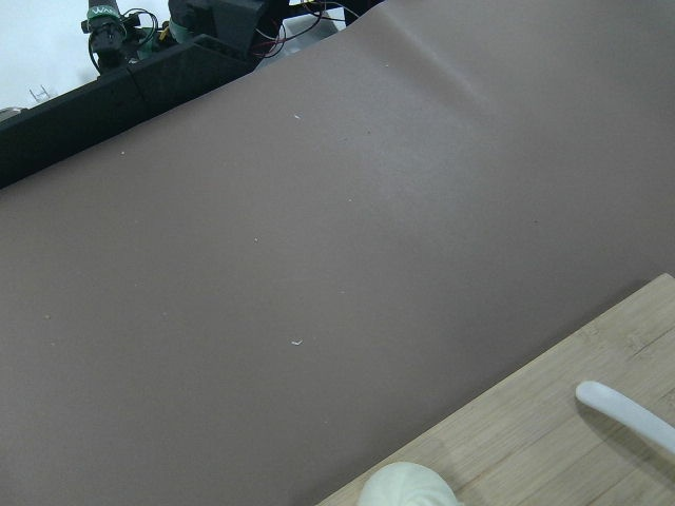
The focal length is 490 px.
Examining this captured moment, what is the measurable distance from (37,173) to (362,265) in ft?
0.988

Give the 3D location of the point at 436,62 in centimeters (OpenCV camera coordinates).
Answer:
(9.9, -19.5, 49.4)

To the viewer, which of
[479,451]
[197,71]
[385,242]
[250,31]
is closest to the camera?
[479,451]

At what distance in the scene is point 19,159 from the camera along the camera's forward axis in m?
0.417

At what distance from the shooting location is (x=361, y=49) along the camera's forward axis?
1.657ft

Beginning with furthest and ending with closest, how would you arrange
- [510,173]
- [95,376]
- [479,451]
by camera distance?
[510,173], [95,376], [479,451]

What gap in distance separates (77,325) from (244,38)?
1.081 ft

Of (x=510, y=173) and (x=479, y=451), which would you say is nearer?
(x=479, y=451)

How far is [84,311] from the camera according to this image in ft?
1.223

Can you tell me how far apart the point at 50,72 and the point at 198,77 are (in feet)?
0.958

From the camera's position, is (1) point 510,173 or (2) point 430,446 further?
(1) point 510,173

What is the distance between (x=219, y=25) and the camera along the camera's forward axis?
515mm

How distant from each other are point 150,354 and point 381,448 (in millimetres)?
177

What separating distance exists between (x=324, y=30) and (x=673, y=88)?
0.390 meters

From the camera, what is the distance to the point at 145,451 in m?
0.325

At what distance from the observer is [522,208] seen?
0.412 metres

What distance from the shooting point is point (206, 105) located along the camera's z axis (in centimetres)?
47.0

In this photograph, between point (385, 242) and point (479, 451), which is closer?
point (479, 451)

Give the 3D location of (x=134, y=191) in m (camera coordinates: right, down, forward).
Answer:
(-0.176, -0.056, 0.424)

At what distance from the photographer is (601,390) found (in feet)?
1.032

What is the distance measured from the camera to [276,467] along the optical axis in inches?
12.60

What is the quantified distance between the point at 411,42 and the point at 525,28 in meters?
0.123

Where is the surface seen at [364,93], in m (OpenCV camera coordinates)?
(0.026, -0.158, 0.476)
